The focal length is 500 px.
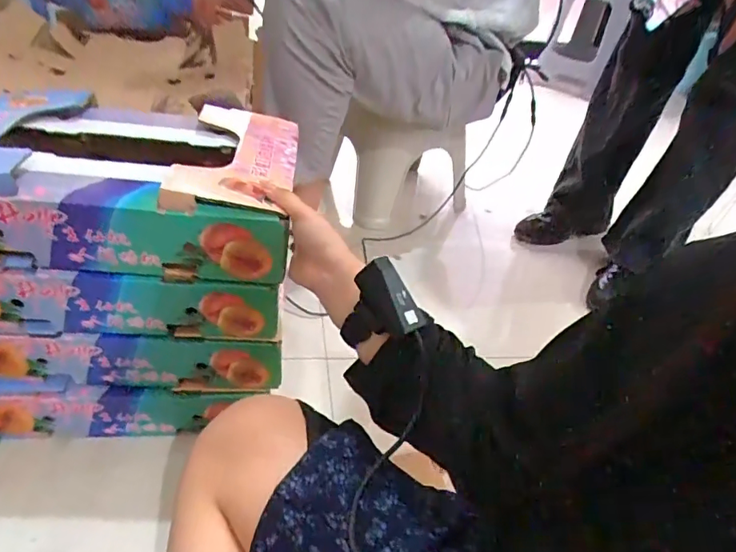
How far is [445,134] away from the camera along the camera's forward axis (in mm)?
1445

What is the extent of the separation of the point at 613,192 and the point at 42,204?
1.247m

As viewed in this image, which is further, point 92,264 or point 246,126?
point 246,126

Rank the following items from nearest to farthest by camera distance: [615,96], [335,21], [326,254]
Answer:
1. [326,254]
2. [335,21]
3. [615,96]

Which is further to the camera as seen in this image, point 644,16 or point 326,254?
point 644,16

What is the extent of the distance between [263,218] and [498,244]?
1.029 m

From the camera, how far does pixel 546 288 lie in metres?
1.226

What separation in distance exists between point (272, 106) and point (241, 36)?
0.366m

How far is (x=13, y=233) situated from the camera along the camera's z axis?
486mm

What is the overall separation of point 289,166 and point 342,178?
2.332ft

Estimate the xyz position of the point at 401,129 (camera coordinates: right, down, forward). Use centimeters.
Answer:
(8.0, -36.8, 126.4)

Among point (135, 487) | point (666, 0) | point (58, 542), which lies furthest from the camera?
point (666, 0)

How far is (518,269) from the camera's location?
4.062 ft

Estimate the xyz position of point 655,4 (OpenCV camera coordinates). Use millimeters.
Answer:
(506, -481, 931)

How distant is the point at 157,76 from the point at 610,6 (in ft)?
6.404

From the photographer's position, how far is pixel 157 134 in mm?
601

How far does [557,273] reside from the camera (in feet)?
4.075

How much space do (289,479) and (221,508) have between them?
0.065 m

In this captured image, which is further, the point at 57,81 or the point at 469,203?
the point at 469,203

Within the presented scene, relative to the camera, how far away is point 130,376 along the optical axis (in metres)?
0.626

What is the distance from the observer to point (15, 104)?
59.4 centimetres

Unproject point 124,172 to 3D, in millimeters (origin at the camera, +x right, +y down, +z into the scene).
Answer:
(-269, -114, 531)

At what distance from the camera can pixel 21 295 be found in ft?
1.760
